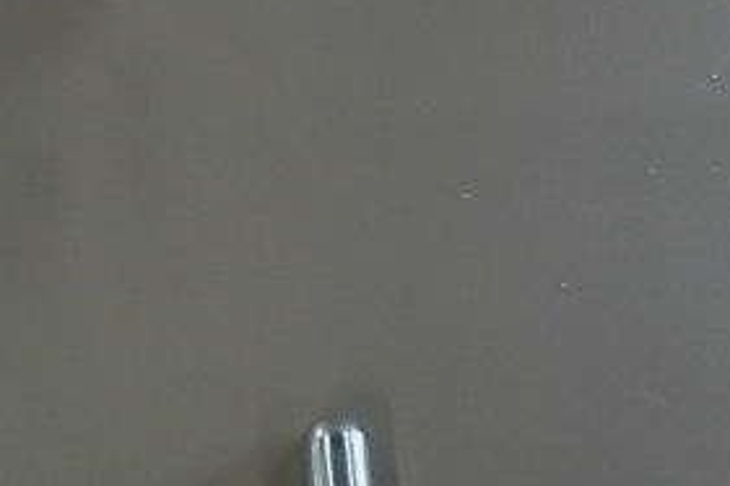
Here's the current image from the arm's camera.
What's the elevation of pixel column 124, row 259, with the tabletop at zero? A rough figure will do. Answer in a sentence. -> Relative to the tabletop, the height of pixel column 124, row 259 is 0 centimetres.
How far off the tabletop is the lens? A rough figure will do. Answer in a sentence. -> The camera is 44 centimetres above the tabletop.
